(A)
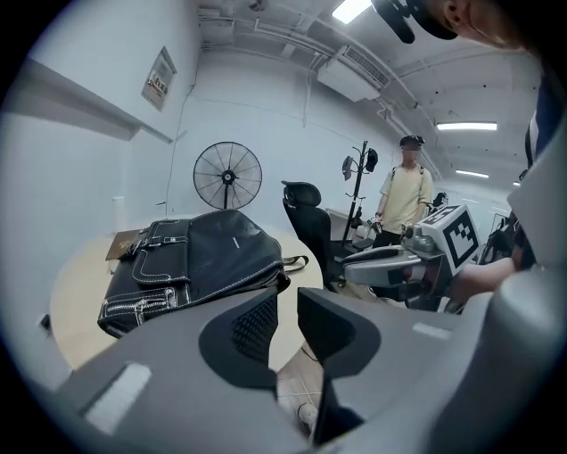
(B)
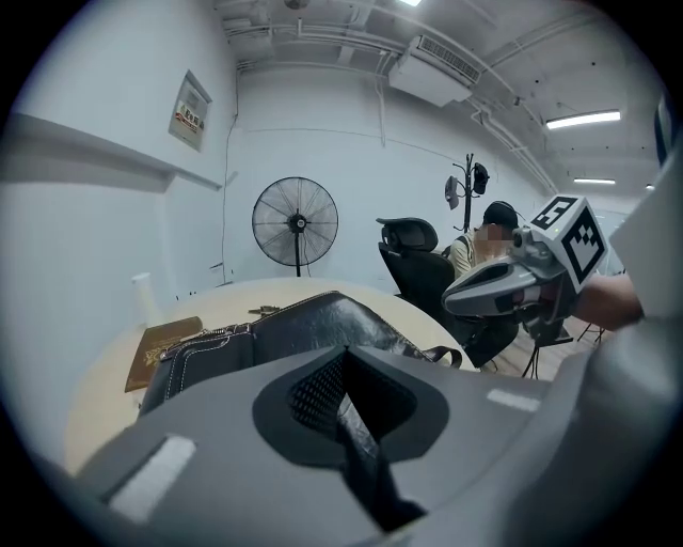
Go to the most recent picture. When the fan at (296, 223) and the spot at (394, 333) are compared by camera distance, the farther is the fan at (296, 223).
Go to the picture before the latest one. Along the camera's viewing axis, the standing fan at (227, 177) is 1.38 m out.
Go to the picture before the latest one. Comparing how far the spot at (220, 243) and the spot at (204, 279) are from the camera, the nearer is the spot at (204, 279).
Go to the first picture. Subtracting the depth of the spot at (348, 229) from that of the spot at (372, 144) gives 0.56 m.
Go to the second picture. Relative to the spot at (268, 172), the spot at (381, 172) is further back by 0.26 m.
